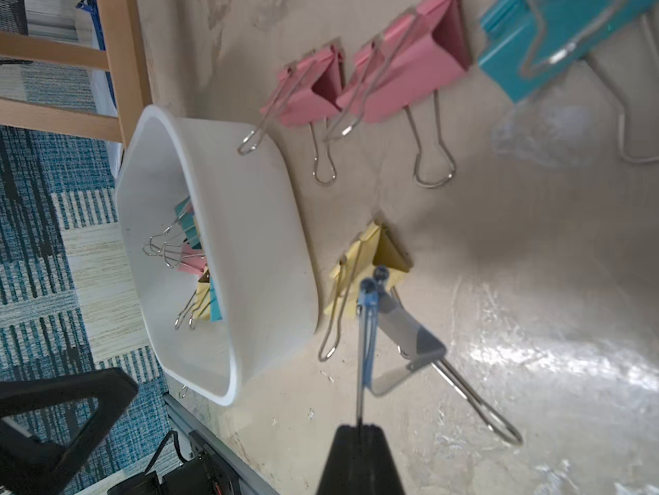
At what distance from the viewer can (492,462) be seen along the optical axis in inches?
5.76

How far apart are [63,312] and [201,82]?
64.4 centimetres

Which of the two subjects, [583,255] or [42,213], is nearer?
[583,255]

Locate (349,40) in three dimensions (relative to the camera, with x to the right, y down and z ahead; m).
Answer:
(0.010, -0.089, 0.163)

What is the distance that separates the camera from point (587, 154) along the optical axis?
3.82 inches

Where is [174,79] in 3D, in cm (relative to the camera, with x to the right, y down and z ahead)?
(-14.8, -15.1, 35.4)

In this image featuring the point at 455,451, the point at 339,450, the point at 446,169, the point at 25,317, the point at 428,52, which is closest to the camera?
the point at 339,450

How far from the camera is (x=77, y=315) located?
748 millimetres

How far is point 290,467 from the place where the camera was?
0.33 metres

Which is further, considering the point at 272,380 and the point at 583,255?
the point at 272,380

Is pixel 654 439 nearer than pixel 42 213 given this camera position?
Yes

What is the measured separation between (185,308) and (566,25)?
387mm

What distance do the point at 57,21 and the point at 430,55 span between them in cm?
89.7

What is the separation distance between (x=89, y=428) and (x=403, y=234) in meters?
0.17

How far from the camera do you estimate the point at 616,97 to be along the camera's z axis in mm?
89

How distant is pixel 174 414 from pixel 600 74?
85.3 cm

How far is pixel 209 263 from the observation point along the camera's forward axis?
0.17m

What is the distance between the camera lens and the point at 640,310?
9.4 cm

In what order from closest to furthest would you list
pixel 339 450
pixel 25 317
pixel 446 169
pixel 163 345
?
1. pixel 339 450
2. pixel 446 169
3. pixel 163 345
4. pixel 25 317

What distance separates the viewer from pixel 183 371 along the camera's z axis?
0.30 meters

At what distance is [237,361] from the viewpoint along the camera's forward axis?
180 mm

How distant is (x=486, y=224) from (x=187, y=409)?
66.7 centimetres

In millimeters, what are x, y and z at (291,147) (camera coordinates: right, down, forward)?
(-22, -57, 220)
